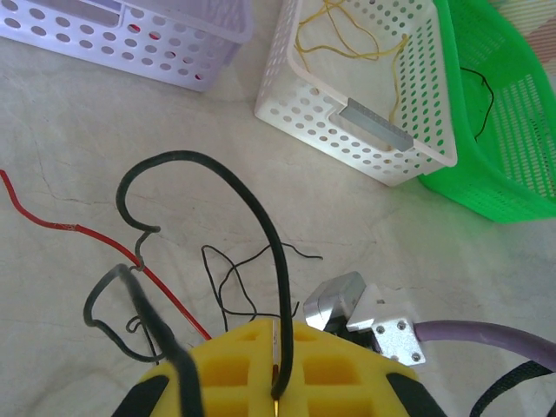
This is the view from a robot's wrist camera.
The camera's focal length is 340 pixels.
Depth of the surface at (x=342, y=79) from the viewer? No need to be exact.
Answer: approximately 44cm
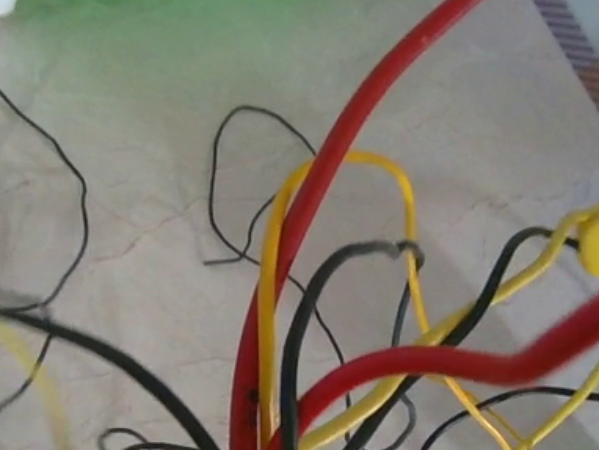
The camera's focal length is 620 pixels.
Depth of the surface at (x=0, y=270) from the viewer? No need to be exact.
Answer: approximately 24cm
